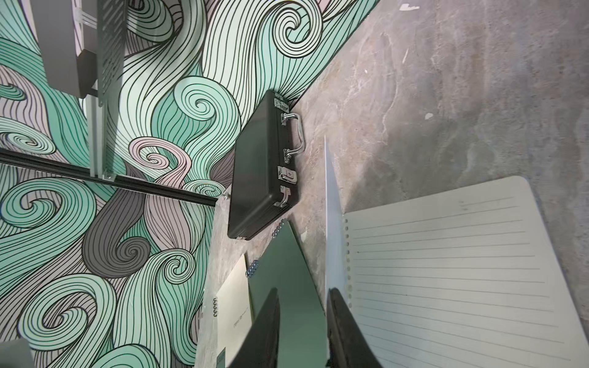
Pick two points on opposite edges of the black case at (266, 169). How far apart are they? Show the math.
Physical span ≈ 30.0 cm
Edges: (261, 229), (273, 92)
Span in pixels = √((273 - 261)² + (229 - 92)²) = 138 px
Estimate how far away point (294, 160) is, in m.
0.440
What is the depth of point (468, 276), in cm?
17.4
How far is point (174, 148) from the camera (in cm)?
64.4
